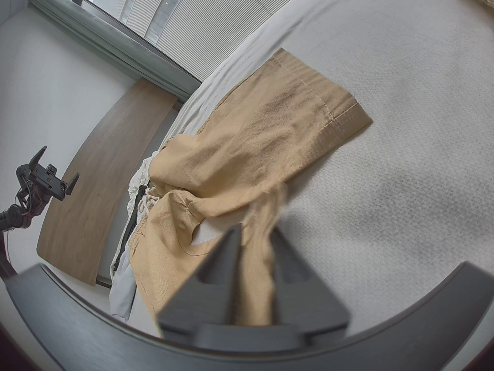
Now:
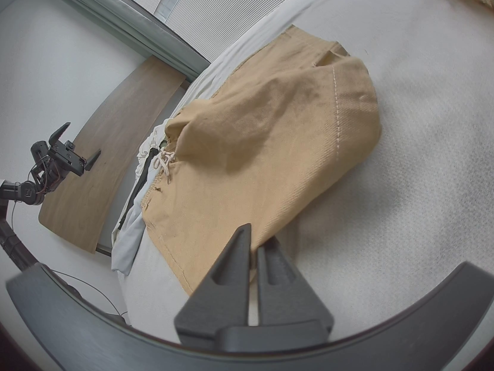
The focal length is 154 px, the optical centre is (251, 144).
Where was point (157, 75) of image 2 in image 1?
[148, 98]
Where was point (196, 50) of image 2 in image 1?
[187, 70]
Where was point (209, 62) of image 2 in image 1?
[199, 82]
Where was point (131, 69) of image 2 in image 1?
[121, 93]
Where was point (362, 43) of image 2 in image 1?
[387, 95]
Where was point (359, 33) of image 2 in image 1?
[377, 71]
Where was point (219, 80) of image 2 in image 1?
[205, 111]
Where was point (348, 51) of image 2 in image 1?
[364, 106]
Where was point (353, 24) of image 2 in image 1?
[364, 52]
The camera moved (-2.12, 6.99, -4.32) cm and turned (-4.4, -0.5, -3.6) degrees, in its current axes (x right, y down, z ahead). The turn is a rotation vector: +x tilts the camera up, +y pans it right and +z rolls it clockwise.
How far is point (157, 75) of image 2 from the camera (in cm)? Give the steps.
Same point in image 1: (148, 98)
Lens distortion: too large to triangulate
Estimated depth ≈ 112.4 cm
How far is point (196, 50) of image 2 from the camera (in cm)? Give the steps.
Same point in image 1: (187, 70)
Lens distortion: too large to triangulate
Estimated depth ≈ 123.2 cm
